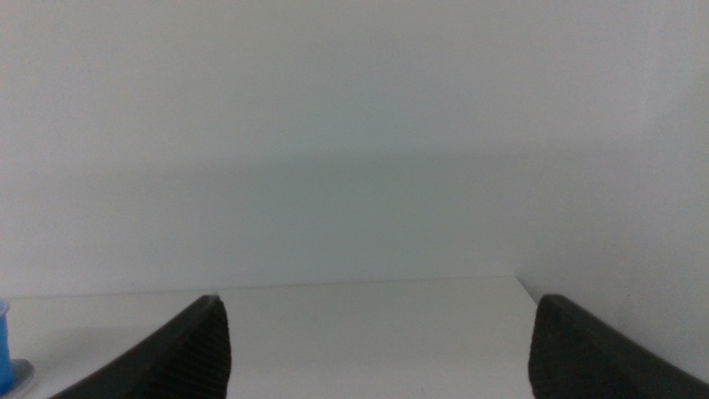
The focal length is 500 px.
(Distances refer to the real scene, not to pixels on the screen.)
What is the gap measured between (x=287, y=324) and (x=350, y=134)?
241 millimetres

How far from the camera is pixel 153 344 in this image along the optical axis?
92 millimetres

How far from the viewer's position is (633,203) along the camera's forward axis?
642 millimetres

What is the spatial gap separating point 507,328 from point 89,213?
1.757ft

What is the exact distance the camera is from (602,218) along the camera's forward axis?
650 millimetres

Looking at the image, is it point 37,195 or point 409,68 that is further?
point 37,195

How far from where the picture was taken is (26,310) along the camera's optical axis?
0.648m

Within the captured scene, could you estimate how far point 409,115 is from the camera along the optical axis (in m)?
0.617

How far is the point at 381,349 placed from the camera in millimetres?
521

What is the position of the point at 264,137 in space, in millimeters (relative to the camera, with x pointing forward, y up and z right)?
(625, 80, -104)

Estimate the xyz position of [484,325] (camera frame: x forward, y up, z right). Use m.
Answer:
(0.560, -0.137, 0.153)

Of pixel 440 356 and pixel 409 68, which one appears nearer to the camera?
pixel 440 356

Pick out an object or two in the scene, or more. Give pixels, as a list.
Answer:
- cup (1, 344)

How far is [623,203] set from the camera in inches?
25.37

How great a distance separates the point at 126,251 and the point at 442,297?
0.417 metres

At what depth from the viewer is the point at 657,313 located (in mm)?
599

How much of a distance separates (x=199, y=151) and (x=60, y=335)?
0.269m

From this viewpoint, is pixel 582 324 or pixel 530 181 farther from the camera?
pixel 530 181
